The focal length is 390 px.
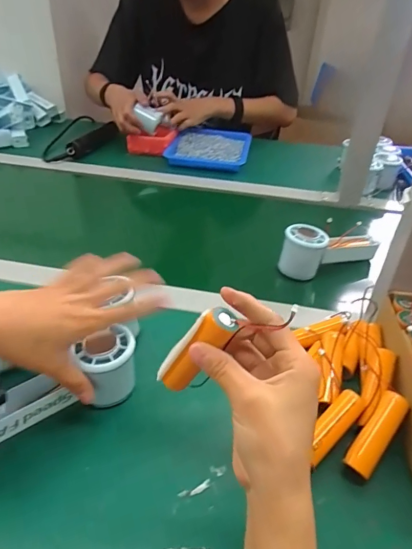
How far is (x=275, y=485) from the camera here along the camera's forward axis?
0.716 feet

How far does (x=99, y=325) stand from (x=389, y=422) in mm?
254

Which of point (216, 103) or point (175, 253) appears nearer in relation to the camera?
point (216, 103)

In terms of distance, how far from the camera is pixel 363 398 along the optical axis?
357 mm

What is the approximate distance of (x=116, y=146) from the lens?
88.1 centimetres

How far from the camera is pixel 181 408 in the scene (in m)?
0.375

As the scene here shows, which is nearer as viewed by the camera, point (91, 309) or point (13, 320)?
point (13, 320)

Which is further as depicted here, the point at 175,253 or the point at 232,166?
the point at 175,253

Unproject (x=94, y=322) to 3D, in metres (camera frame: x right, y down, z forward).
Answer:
(-0.092, 0.039, 0.325)

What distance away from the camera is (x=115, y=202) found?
1.262 metres

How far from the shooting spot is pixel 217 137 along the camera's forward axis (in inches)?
37.06

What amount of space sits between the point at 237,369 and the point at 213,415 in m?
0.136

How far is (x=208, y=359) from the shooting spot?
257mm

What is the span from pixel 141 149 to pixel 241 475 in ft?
2.475

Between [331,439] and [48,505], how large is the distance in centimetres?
22.9

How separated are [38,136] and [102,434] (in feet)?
2.978

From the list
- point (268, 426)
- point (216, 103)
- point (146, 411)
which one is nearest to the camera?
point (268, 426)

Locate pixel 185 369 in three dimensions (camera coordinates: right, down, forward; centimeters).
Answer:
(-1.5, 6.7, 28.2)

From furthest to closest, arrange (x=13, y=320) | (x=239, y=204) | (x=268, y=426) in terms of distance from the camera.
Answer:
(x=239, y=204), (x=13, y=320), (x=268, y=426)

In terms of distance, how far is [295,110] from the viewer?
3.470 ft

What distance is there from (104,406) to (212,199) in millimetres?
953

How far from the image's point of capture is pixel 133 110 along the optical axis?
838mm

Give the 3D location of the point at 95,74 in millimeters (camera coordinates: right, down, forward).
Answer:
(-288, -523, 1001)
